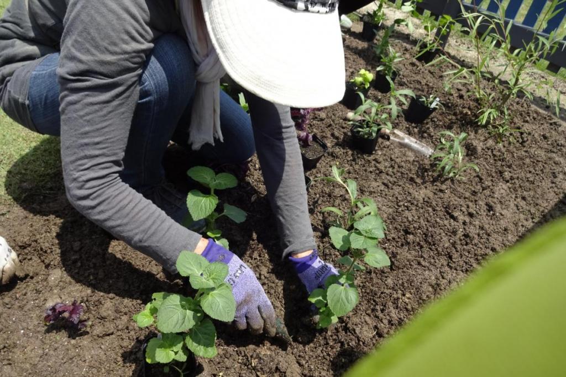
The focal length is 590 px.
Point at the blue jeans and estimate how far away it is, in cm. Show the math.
Pixel: (151, 114)
Edges: (29, 92), (252, 131)
Size in pixels = √((252 - 29)² + (131 - 92)²) = 226 px
Real size ≈ 42.8 cm
Depth = focal length · real size / size in pixels = 590 · 42.8 / 226 = 111.7 cm
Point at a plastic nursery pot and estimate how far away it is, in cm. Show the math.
Pixel: (313, 152)
Edges: (304, 169), (320, 139)
Size in pixels = √((320 - 304)² + (169 - 139)²) = 34 px
Real size ≈ 8.5 cm
Depth = focal length · real size / size in pixels = 590 · 8.5 / 34 = 147.5 cm
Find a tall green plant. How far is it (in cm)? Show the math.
Pixel: (188, 313)
Edges: (159, 362), (219, 262)
Size in pixels = √((219 - 159)² + (362 - 262)²) = 117 px
Real size ≈ 18.5 cm
Depth = focal length · real size / size in pixels = 590 · 18.5 / 117 = 93.3 cm
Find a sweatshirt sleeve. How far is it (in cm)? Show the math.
Pixel: (282, 173)
Edges: (265, 100), (300, 252)
Size in pixels = √((300 - 265)² + (252 - 100)²) = 156 px
Real size ≈ 31.3 cm
Depth = focal length · real size / size in pixels = 590 · 31.3 / 156 = 118.4 cm
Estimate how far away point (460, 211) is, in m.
1.40
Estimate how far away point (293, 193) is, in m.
1.19
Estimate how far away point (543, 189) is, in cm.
150.7
